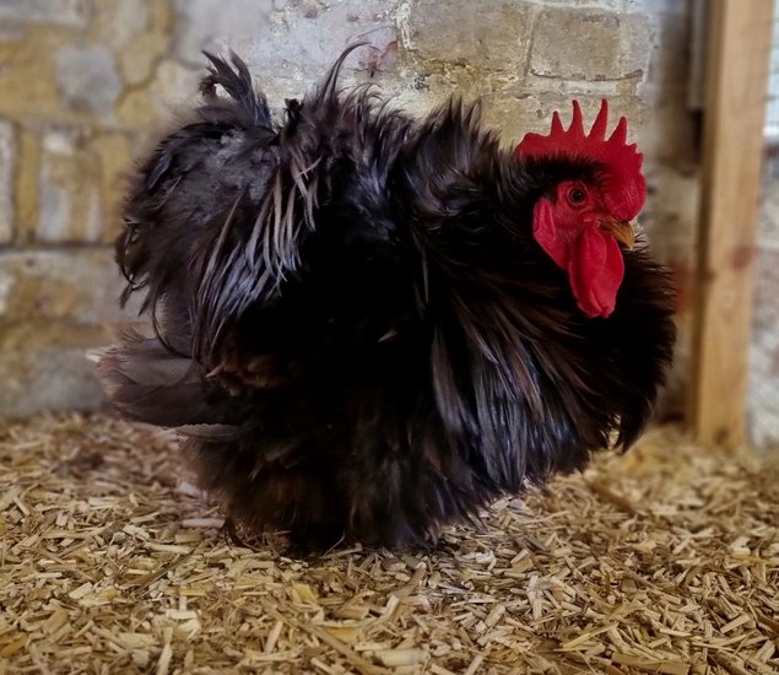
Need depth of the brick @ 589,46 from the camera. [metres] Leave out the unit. 1.079
